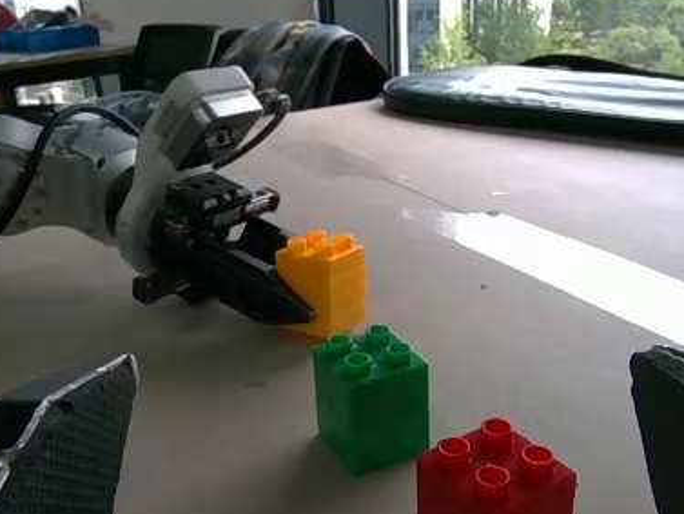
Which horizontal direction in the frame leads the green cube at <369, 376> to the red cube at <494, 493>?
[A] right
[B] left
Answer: A
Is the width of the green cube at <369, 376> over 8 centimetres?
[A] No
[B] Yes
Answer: A
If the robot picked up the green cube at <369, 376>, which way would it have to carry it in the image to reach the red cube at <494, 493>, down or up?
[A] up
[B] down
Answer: B
